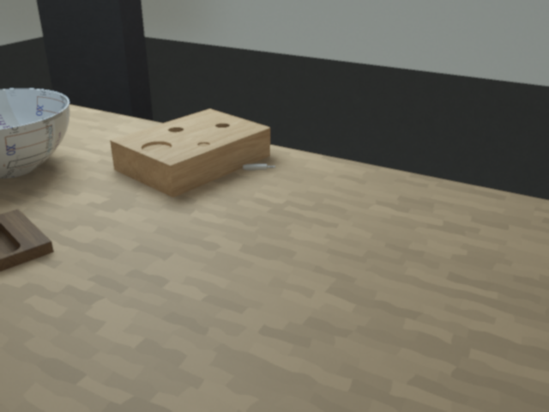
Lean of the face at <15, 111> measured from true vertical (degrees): 21
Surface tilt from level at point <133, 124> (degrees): 0
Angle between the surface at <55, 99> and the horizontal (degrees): 85
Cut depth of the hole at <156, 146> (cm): 0.6
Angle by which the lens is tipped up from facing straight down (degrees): 62
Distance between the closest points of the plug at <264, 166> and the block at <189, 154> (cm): 0.5
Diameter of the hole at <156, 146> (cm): 4.7
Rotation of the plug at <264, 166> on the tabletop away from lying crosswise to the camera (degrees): 3
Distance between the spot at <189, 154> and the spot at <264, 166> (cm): 13.2
